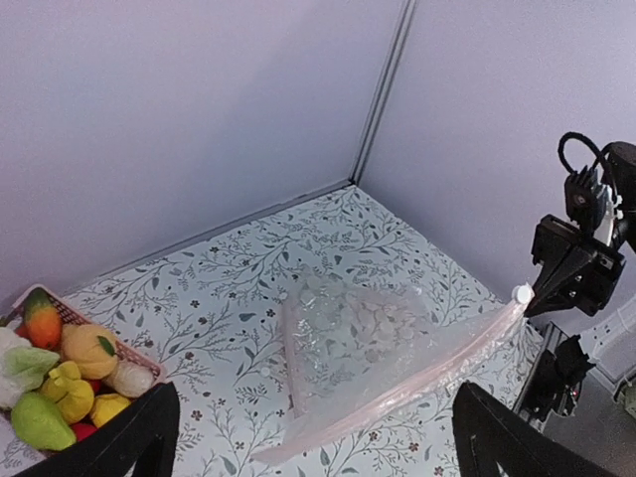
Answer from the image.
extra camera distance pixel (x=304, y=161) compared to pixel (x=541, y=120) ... 23.7 centimeters
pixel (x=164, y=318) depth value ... 55.1 centimeters
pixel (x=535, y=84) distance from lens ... 59.8 centimeters
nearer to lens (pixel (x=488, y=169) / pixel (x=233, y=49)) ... pixel (x=233, y=49)
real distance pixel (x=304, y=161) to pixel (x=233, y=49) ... 38.2 centimeters
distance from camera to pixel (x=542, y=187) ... 66.8 centimeters
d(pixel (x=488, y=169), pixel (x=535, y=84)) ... 24.4 centimeters
